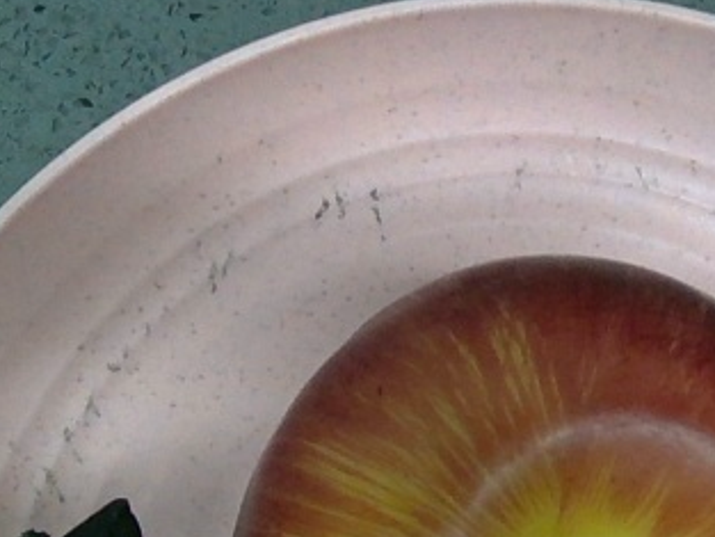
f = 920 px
The distance from the camera to the spot at pixel [394, 103] is 16 cm.
The distance from the spot at pixel [81, 295] to the spot at pixel [661, 407] is 10 cm.
In this image, the depth of the spot at pixel [565, 241] is roughly 17 cm.
The camera depth at the spot at pixel [311, 26] is 16 cm.
Checking the spot at pixel [81, 295] against the spot at pixel [414, 309], the farther from the camera turns out to be the spot at pixel [81, 295].
A string stretched from the spot at pixel [684, 414] to the spot at pixel [414, 309] would measure 3 cm.
The image puts the spot at pixel [684, 414] at a depth of 9 cm.
Seen from the camera, the spot at pixel [661, 407] lies at a depth of 9 cm.
